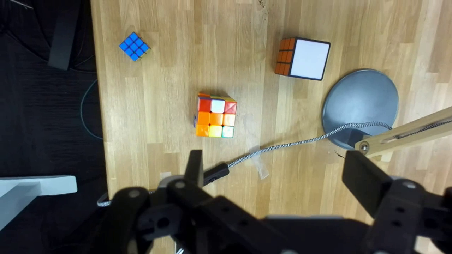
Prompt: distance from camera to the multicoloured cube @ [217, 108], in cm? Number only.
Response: 37

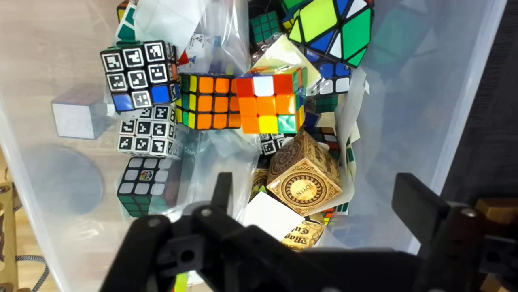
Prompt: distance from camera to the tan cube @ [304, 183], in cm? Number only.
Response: 31

